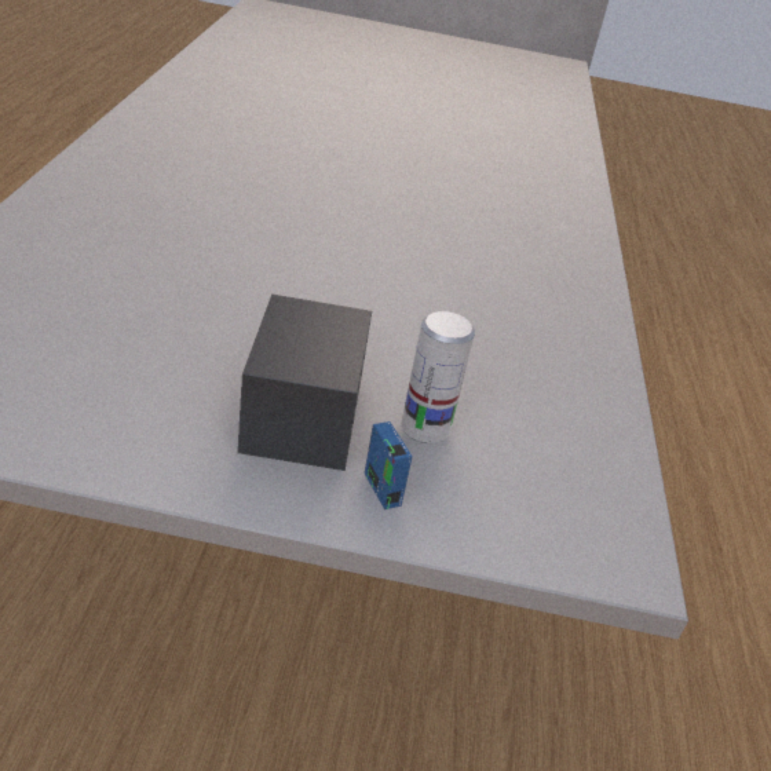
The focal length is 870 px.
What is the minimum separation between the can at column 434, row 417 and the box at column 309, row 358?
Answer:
~1.9 inches
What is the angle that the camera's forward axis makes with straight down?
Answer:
~53 deg
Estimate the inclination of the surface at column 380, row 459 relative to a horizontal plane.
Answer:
~90 deg
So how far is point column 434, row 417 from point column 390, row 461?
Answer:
~4.2 inches
